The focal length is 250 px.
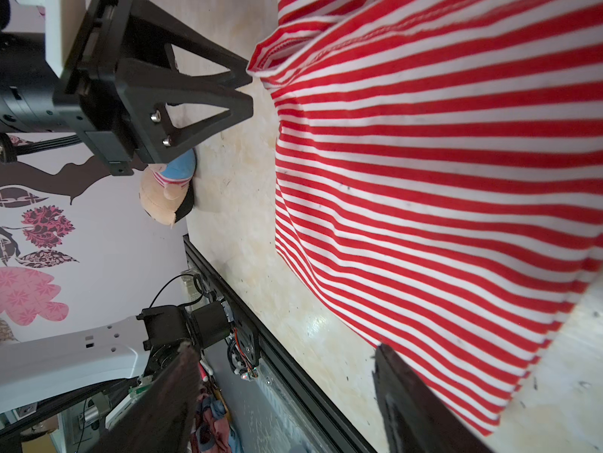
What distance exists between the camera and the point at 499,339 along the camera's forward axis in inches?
4.95

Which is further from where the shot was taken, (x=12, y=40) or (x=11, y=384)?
(x=11, y=384)

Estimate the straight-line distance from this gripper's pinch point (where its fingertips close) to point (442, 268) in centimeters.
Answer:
9.3

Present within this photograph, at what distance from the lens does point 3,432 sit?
534 millimetres

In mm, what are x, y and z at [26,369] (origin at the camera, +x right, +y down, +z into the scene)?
(-301, 146, 263)

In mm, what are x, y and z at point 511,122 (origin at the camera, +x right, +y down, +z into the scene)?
(82, -38, 104)

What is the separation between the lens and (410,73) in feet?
0.41

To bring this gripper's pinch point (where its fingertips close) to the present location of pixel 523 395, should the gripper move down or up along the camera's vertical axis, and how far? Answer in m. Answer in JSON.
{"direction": "down", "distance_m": 0.028}

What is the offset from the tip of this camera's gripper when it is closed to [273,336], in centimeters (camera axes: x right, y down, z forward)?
(-3.5, 9.4, 26.0)

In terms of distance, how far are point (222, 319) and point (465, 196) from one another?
41.3 centimetres

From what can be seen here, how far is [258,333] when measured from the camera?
0.39 metres

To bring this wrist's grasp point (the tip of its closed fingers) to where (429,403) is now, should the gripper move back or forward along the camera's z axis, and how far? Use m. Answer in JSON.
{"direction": "back", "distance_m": 0.024}

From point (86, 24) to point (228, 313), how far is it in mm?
408

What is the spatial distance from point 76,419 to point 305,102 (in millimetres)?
1081

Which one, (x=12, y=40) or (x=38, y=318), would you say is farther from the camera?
(x=38, y=318)

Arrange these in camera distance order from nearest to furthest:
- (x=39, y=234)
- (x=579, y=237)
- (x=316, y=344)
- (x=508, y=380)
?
(x=579, y=237), (x=508, y=380), (x=316, y=344), (x=39, y=234)

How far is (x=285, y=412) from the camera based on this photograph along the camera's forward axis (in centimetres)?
36.7

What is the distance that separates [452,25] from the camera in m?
0.11

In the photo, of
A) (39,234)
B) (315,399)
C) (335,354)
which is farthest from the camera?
(39,234)

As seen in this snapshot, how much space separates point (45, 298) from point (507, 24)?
0.82m

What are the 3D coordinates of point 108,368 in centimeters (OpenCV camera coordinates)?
(-24.7, 16.8, 31.3)

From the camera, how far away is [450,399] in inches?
5.93

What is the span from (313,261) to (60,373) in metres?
0.33

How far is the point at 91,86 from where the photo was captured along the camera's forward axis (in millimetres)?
134

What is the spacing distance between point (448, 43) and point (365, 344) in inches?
7.53

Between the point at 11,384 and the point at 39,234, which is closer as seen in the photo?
the point at 11,384

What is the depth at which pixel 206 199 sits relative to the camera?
46.3 cm
